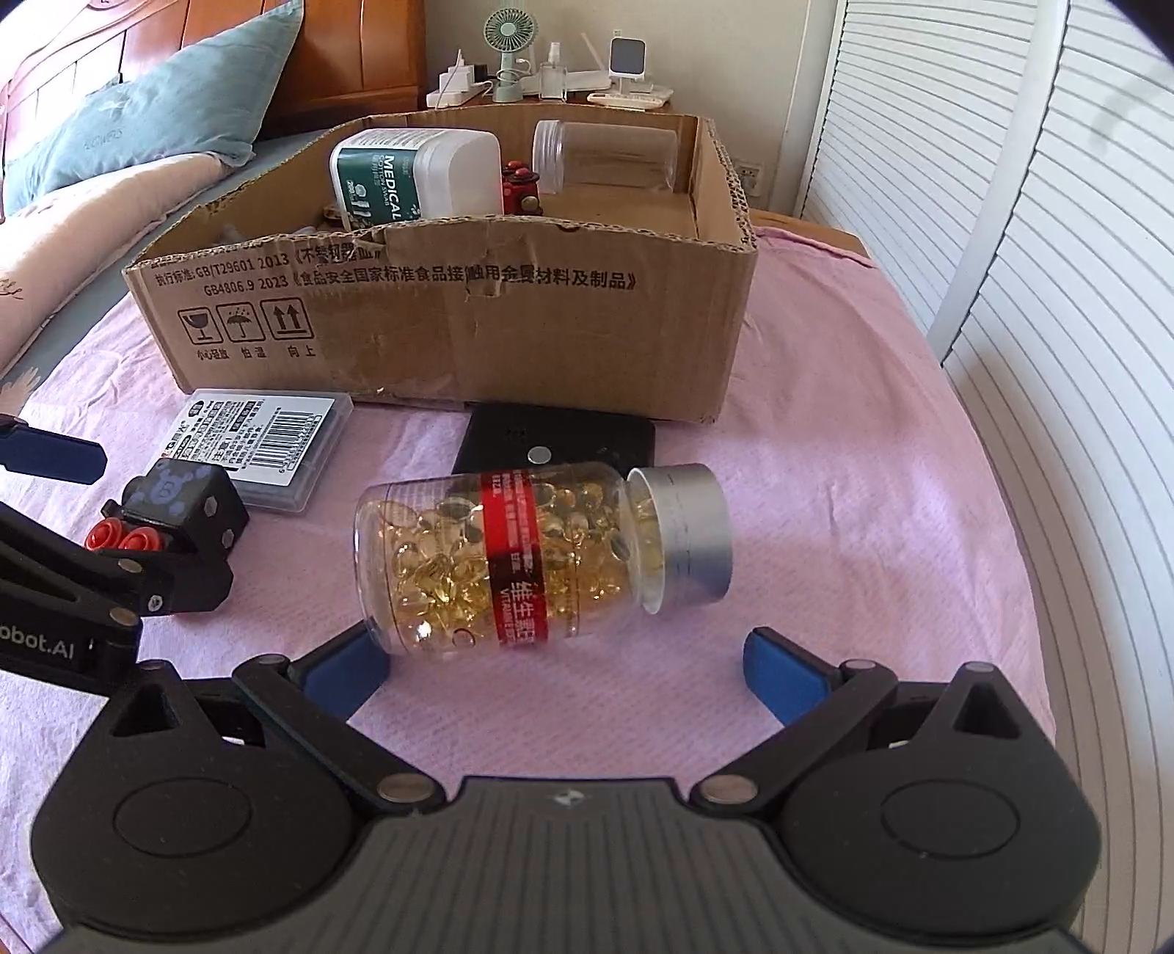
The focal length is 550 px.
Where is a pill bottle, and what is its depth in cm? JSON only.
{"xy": [467, 564], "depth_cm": 12.3}
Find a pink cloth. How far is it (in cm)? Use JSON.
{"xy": [874, 538], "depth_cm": 17.5}
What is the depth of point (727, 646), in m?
0.151
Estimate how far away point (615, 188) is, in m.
0.324
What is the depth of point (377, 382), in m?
0.200
